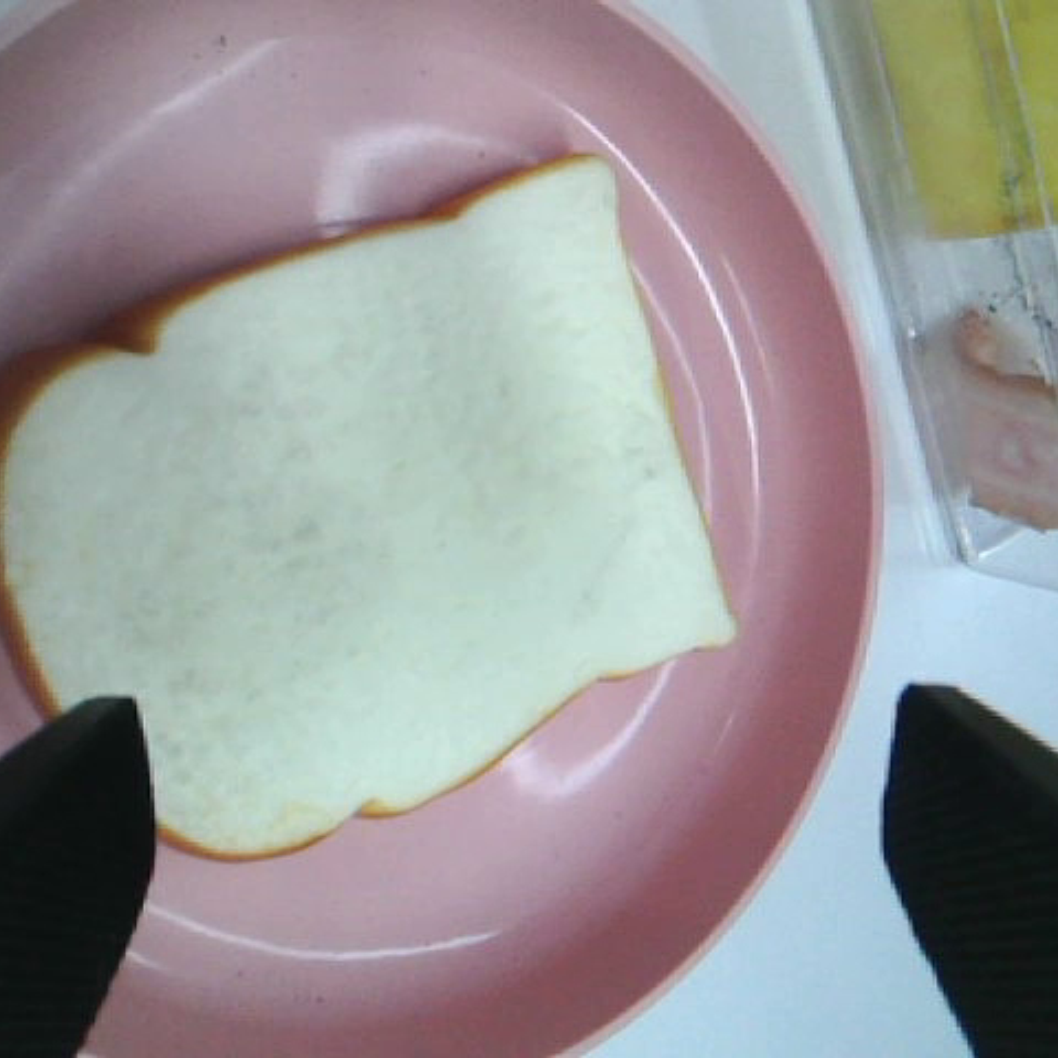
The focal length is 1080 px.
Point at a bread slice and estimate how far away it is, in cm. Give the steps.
Pixel: (380, 508)
Edge pixels: (14, 645), (669, 421)
Span in the image = √((669 - 14)² + (645 - 421)²) = 692 px
Physical span ≈ 12.6 cm
Distance from the camera = focal length · physical span / span in the image = 1080 · 12.6 / 692 = 19.7 cm
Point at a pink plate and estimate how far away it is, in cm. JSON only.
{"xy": [115, 148], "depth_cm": 18.1}
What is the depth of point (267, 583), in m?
0.180
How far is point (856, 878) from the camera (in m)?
0.295
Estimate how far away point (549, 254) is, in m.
0.206
